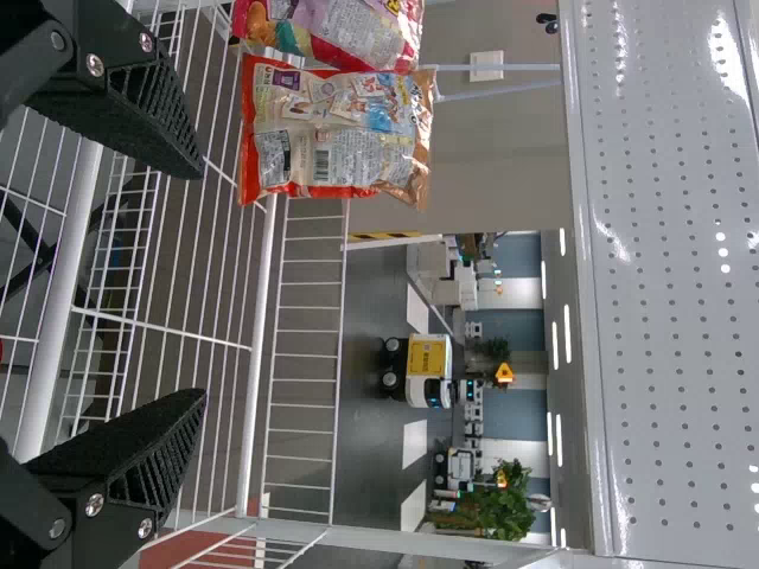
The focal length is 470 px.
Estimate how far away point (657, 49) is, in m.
0.51
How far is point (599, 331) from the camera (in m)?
0.45
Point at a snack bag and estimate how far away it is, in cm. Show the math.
Pixel: (325, 133)
Edges: (243, 130), (429, 135)
Apparent size = √((429 - 243)² + (135 - 130)²) = 186 px
Physical size ≈ 20.0 cm
Depth = focal length · physical size / apparent size = 470 · 20.0 / 186 = 50.5 cm
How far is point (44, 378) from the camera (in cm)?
27.3
